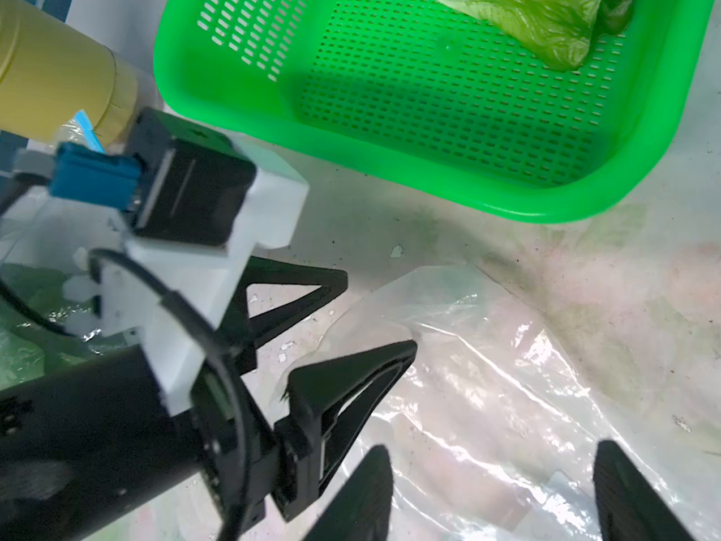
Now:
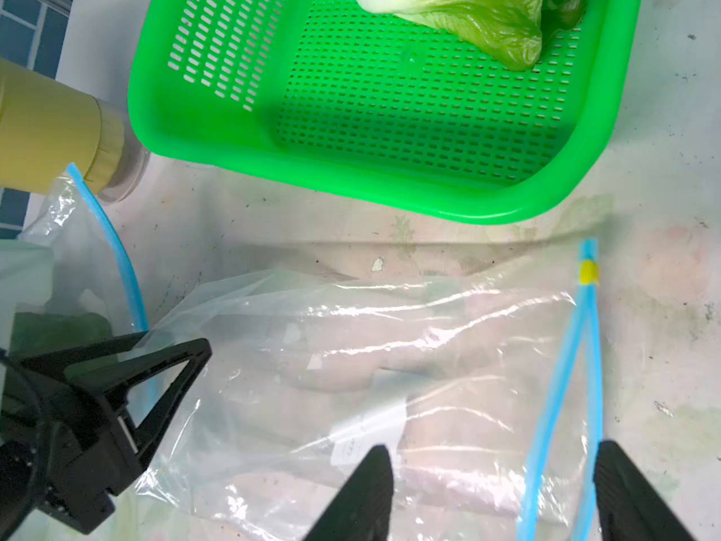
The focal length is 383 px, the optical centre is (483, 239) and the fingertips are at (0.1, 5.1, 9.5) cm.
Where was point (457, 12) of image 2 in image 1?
[505, 5]
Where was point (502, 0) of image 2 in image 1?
out of view
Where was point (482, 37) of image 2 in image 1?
[527, 33]
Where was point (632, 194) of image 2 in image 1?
[665, 207]
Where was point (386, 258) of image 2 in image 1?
[406, 245]
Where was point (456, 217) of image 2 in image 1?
[498, 211]
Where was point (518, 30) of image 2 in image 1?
[567, 29]
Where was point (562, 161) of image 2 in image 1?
[617, 166]
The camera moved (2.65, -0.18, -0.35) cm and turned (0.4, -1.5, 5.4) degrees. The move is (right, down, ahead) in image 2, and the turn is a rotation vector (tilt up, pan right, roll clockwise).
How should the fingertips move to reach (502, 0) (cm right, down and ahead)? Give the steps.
In image 1: out of view, so can't triangulate
Depth by eye ≈ 24.0 cm
Right of the camera ≈ 1.2 cm
Down from the camera ≈ -14.0 cm
Offset = (right, down, depth) - fingertips = (1.2, -14.0, 24.0) - (0.1, 5.1, 9.5) = (1.1, -19.1, 14.5) cm
Between the fingers? no
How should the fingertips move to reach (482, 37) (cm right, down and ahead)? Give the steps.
In image 1: (527, 33)
Lens distortion: small
With the camera's turn undone = (527, 33) rotated by (-0.4, 1.5, -5.4) degrees = (518, 32)
Parallax in x = 518 - 482 = 36 px
Pixels from centre = 518 - 483 = 35 px
Depth = (focal length · move right - pixels from centre · move ahead) / parallax = (383 · 2.65 - 35 · (-0.35)) / 36 = (1014.95 - (-12.25)) / 36 = 1027.2 / 36 = 28.5 cm
Right of the camera ≈ -0.1 cm
Down from the camera ≈ -14.1 cm
Offset = (right, down, depth) - fingertips = (-0.1, -14.1, 28.5) - (0.1, 5.1, 9.5) = (-0.2, -19.2, 19.0) cm
Between the fingers? no
